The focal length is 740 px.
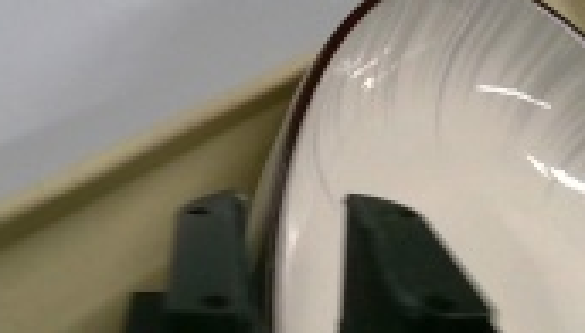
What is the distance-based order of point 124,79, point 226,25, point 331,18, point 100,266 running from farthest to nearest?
1. point 331,18
2. point 226,25
3. point 124,79
4. point 100,266

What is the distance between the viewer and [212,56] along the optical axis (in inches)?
6.06

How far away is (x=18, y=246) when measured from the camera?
10.6 cm

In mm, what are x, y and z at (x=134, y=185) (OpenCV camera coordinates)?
(-27, 3, 124)

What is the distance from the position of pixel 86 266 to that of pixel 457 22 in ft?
0.319

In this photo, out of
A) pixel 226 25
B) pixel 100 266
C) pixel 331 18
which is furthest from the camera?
pixel 331 18

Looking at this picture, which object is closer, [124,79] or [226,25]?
[124,79]

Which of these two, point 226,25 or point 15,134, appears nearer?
point 15,134

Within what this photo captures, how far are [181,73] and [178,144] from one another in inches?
0.92

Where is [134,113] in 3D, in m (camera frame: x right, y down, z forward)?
(-0.029, -0.010, 0.135)

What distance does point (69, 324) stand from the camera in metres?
0.108

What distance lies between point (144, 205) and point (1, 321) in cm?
3.2

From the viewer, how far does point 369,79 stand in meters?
0.150

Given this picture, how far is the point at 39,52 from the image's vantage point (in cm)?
12.6

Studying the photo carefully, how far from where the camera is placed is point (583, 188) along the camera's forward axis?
197mm

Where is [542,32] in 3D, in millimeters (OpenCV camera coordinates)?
(58, -31, 183)

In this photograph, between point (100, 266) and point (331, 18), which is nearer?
point (100, 266)

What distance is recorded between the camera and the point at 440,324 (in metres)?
0.073

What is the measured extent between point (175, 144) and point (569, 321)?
0.403 feet

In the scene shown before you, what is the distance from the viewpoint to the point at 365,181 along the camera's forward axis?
150 millimetres

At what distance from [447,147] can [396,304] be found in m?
0.103

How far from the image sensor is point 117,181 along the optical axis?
11.9cm

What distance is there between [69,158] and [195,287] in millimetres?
55
